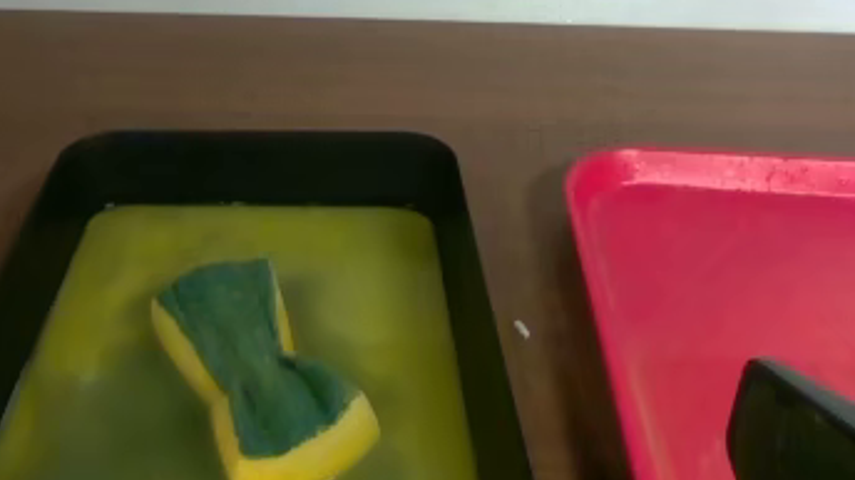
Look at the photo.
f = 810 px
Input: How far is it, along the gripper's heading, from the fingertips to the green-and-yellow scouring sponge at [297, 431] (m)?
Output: The green-and-yellow scouring sponge at [297, 431] is 0.118 metres ahead.
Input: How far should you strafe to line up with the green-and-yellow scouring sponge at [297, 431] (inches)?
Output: Around 0.5 inches left.
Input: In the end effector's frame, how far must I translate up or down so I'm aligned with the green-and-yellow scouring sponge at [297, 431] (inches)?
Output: In the gripper frame, the vertical correction needed to align with the green-and-yellow scouring sponge at [297, 431] is 5.1 inches down.
